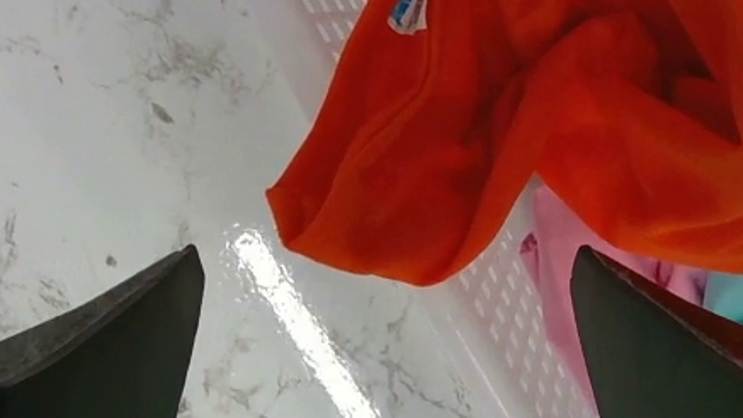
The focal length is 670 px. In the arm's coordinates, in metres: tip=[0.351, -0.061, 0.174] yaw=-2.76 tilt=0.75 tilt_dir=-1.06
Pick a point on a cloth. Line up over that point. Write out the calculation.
Cloth: pixel (689, 33)
Where the gripper would land: (401, 232)
Offset right in the picture ≈ 0.077 m
Offset up in the picture ≈ 0.054 m
Picture right, in the arm's axes = (cos(yaw), sin(yaw)) = (cos(-2.76), sin(-2.76)) = (-0.928, -0.372)
Picture up, in the arm's axes = (-sin(yaw), cos(yaw)) = (0.372, -0.928)
Move = offset right · picture right + offset up · picture up = 0.077 · (-0.928, -0.372) + 0.054 · (0.372, -0.928) = (-0.051, -0.079) m
New position = tip + move = (0.351, -0.061) + (-0.051, -0.079) = (0.300, -0.140) m
Distance to move = √((-0.051)² + (-0.079)²) = 0.094 m
Already lined up (within 0.02 m)? 0.094 ≥ 0.02, so no
